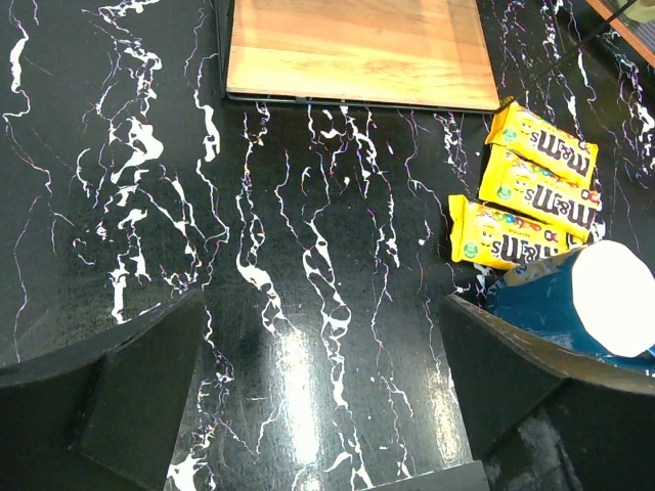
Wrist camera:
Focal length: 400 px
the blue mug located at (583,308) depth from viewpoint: 27.0 centimetres.
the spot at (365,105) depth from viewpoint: 39.0 centimetres.
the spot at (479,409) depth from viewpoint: 11.4 centimetres.
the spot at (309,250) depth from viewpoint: 34.1 centimetres.
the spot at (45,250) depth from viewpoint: 28.3 centimetres.
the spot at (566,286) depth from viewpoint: 27.6 centimetres.
